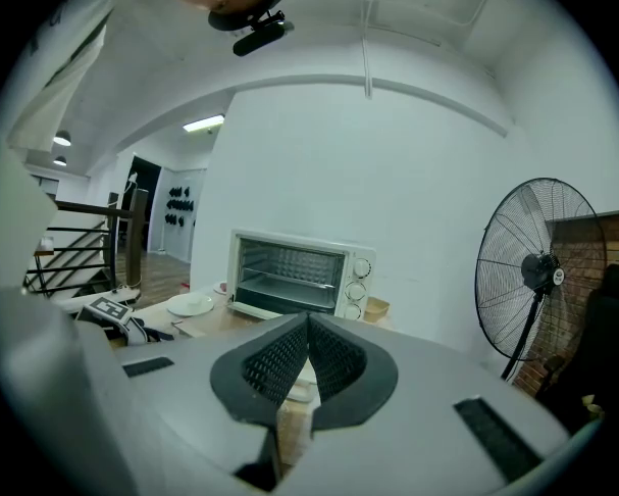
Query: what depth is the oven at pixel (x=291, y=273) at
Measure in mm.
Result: The camera is 662mm from the oven at pixel (x=291, y=273).
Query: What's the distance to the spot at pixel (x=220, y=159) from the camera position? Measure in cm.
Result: It's about 85.3cm away.
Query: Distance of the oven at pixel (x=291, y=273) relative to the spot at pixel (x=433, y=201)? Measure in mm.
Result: Close to 810mm.
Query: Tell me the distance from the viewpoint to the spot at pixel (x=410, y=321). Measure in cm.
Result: Its depth is about 69.3cm.
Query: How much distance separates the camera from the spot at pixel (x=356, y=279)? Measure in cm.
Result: 39.0cm, roughly.
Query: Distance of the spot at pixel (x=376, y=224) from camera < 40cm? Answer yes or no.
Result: No.
